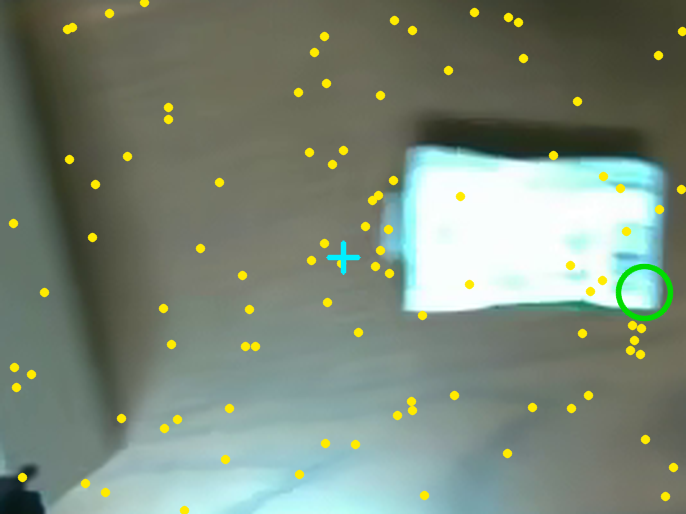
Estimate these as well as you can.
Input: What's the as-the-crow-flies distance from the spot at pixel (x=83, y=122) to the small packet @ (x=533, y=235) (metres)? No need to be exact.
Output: 0.17 metres.
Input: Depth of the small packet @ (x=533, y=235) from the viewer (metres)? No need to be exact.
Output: 0.29 metres.
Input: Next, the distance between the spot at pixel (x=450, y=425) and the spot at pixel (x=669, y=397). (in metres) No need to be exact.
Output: 0.08 metres.
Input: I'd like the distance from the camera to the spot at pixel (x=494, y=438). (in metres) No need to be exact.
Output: 0.32 metres.
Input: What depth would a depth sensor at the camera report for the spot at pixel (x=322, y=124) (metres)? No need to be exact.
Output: 0.32 metres.
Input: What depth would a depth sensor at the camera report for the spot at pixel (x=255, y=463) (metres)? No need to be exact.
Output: 0.32 metres.
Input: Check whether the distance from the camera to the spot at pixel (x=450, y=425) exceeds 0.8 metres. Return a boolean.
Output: False
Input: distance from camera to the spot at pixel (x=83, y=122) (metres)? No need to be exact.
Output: 0.32 metres.
